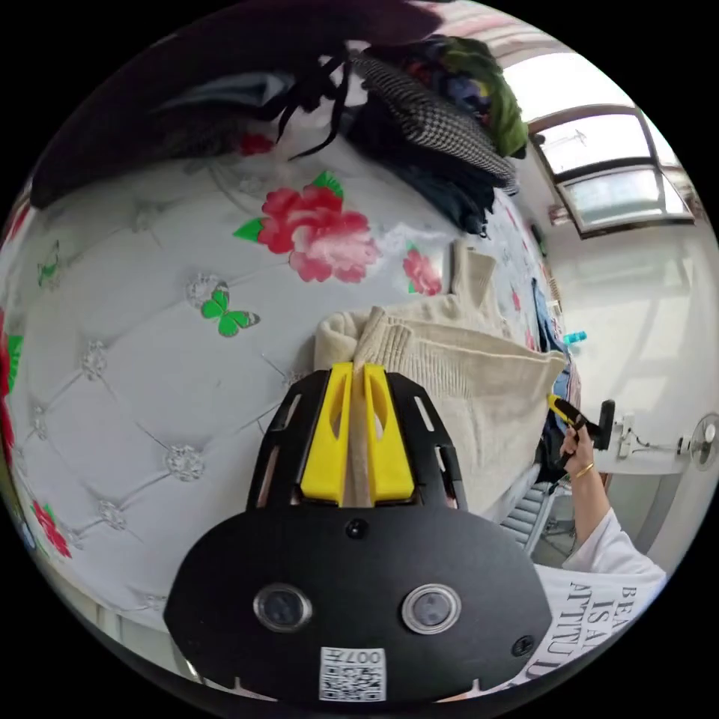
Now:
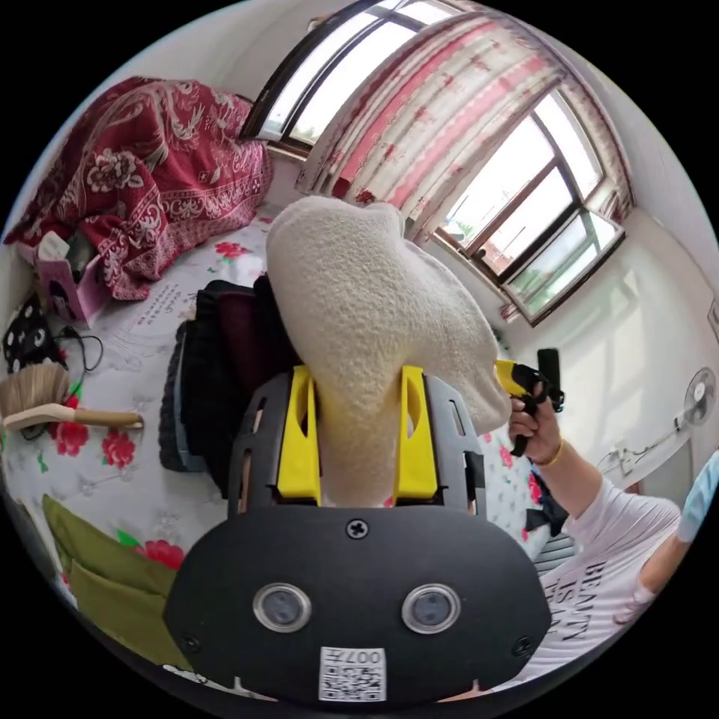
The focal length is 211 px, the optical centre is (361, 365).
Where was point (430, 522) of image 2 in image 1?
on the gripper
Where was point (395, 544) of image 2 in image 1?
on the gripper
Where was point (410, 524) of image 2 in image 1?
on the gripper
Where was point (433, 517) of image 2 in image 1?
on the gripper
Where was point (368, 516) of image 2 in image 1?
on the gripper
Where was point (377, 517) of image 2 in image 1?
on the gripper
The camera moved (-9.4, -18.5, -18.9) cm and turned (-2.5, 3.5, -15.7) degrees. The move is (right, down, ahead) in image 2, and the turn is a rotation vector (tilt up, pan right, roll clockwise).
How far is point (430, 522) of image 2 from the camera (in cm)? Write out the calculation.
In image 1: it moves with the camera, so can't triangulate
Estimated depth ≈ 4.7 cm
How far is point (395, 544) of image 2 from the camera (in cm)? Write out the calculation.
In image 1: it moves with the camera, so can't triangulate
Estimated depth ≈ 4.3 cm
